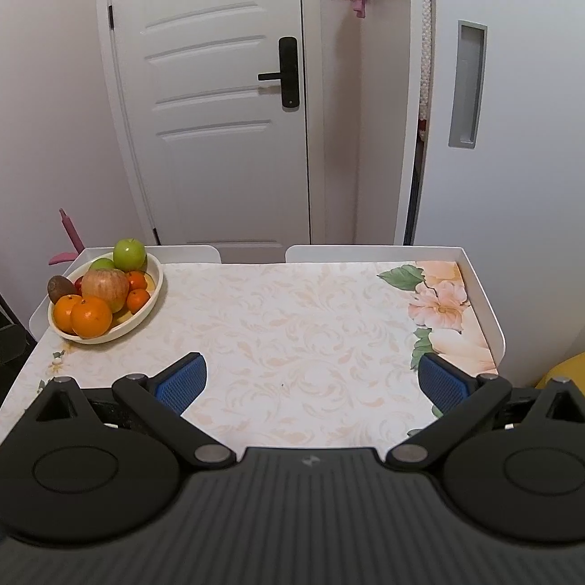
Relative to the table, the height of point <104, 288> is 68 mm.
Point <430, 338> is 0 mm above the table.
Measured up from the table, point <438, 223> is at 33 mm.
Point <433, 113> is 224 mm above the table.
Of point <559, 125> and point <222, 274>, point <559, 125> is higher.
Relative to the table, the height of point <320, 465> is 262 mm.
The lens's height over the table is 322 mm.
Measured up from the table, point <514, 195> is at 99 mm.
